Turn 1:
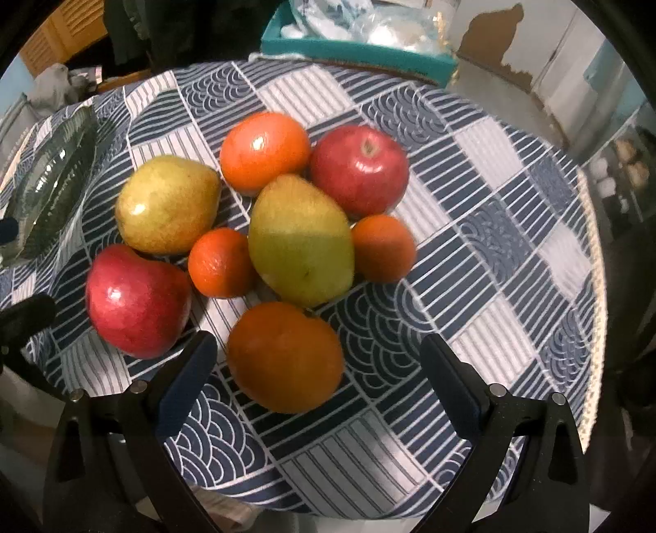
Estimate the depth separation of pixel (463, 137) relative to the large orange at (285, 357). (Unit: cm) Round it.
10 cm
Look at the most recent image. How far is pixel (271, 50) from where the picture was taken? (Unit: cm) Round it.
31 cm
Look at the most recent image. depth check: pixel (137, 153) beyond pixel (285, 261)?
yes
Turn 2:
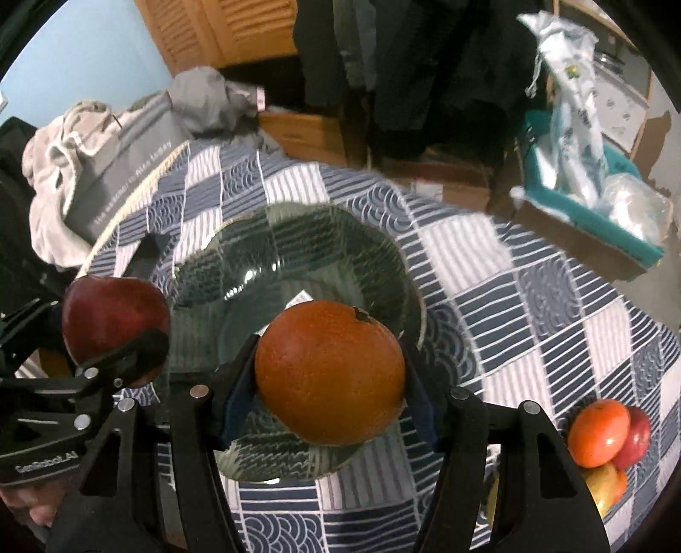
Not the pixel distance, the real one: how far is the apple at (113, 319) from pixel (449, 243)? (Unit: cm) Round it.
26 cm
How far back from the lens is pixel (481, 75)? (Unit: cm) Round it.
31 cm
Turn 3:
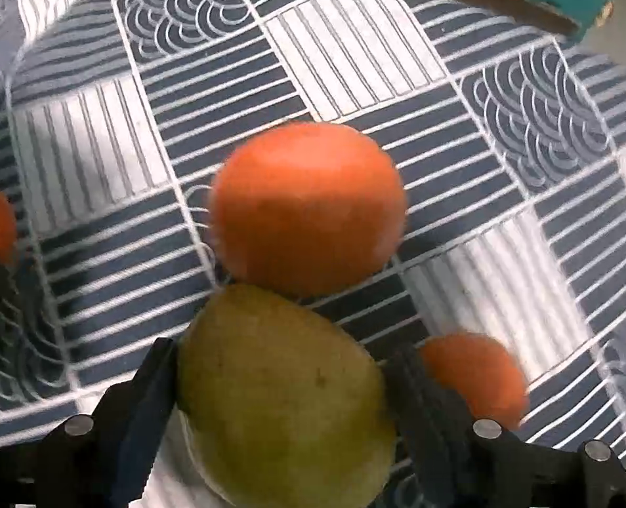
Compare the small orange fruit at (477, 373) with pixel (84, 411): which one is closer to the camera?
the small orange fruit at (477, 373)
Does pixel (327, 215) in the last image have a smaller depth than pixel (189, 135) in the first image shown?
yes
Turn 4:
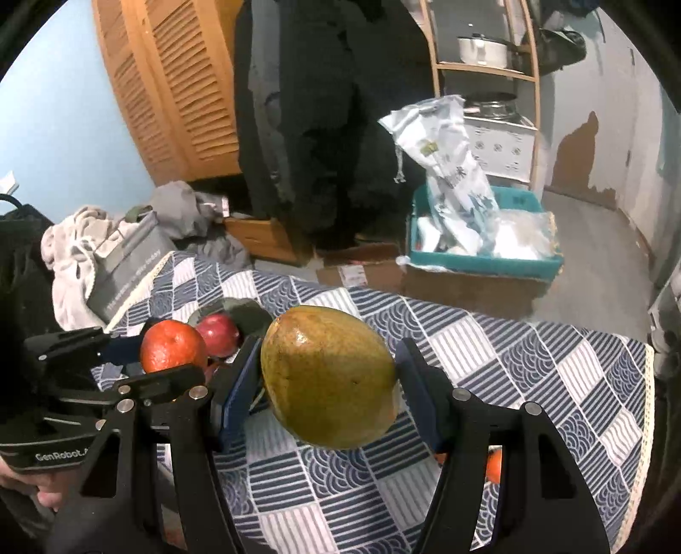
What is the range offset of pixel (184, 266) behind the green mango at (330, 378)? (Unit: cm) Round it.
50 cm
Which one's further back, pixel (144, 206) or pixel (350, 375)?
pixel (144, 206)
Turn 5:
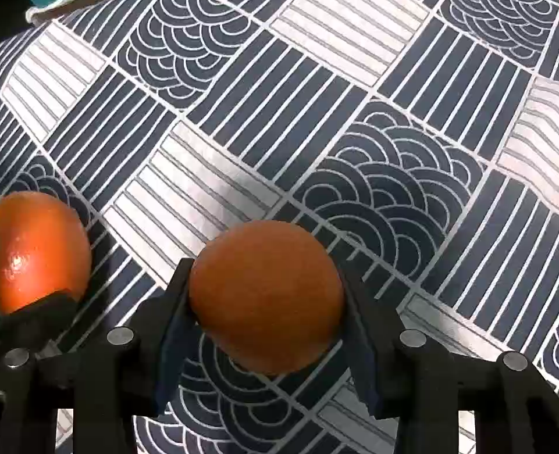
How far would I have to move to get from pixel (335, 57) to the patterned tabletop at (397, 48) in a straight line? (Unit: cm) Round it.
4 cm
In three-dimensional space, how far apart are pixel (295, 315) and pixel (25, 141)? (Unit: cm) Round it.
22 cm
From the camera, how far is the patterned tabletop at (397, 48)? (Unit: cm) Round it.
18 cm
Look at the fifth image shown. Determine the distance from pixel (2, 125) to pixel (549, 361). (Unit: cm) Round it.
37 cm
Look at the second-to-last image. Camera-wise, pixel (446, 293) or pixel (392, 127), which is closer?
pixel (392, 127)
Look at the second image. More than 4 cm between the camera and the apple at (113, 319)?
yes
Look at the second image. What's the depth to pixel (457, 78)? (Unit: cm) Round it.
35 cm
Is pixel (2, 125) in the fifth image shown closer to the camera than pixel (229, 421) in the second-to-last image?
no
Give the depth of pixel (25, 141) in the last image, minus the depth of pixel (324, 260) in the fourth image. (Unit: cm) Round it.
-73 cm
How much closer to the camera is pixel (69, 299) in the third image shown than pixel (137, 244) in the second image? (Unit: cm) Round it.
19 cm
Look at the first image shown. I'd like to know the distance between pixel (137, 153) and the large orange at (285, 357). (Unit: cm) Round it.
23 cm
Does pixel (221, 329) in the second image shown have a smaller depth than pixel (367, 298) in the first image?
no
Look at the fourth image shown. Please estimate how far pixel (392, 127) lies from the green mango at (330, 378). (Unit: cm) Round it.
48 cm
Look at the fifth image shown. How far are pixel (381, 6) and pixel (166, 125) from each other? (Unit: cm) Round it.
15 cm
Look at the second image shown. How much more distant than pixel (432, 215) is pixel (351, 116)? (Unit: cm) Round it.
40 cm
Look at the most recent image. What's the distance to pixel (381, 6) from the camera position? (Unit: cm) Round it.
18 cm
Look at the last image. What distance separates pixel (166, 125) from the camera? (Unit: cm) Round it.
18 cm
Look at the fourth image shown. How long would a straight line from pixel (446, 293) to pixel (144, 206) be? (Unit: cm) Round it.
95 cm
